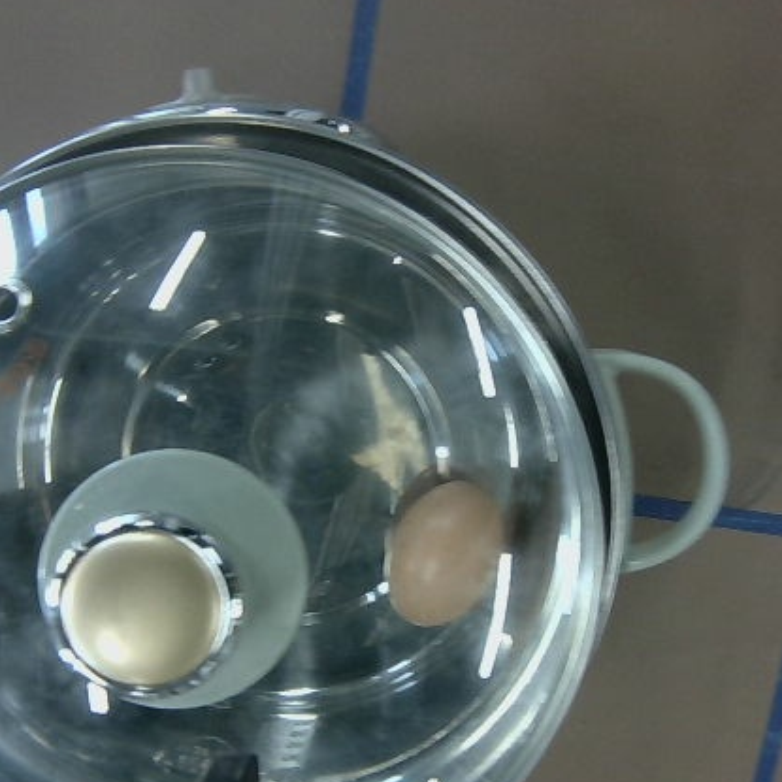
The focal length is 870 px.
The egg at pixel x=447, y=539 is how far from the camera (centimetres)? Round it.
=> 31
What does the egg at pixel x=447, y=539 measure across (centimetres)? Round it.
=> 4
